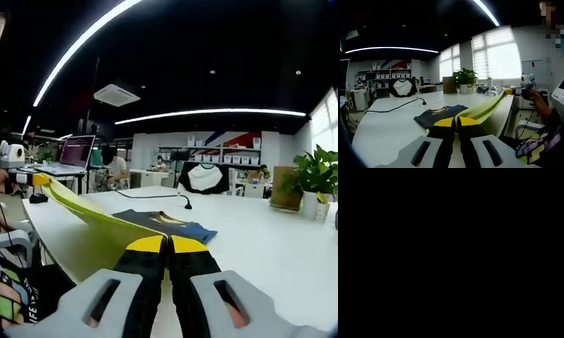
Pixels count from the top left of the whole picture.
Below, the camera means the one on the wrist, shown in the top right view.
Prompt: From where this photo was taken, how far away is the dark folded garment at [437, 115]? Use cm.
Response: The depth is 41 centimetres.

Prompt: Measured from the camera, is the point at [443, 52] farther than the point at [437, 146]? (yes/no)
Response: yes

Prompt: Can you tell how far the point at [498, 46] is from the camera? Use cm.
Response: Depth: 204 centimetres.

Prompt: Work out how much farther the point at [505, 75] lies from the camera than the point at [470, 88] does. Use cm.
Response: About 92 centimetres further away.

